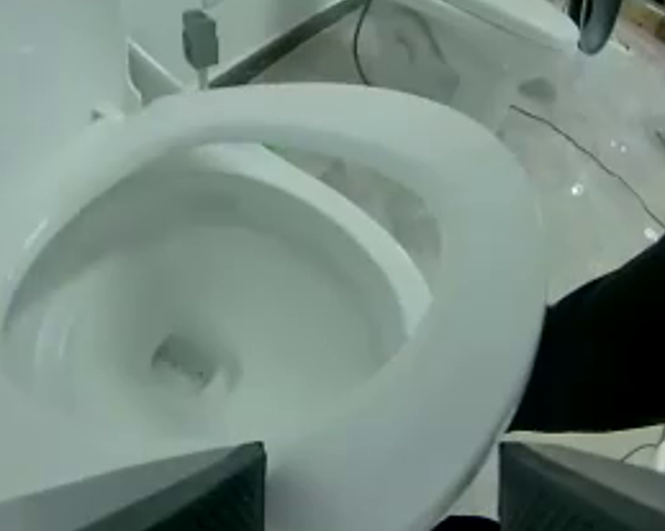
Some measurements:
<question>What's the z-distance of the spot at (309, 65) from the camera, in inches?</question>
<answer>About 50.6 in.</answer>
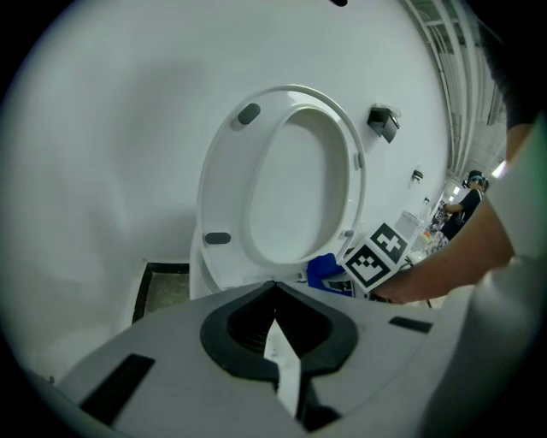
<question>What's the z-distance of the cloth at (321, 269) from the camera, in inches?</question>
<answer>About 11.0 in.</answer>
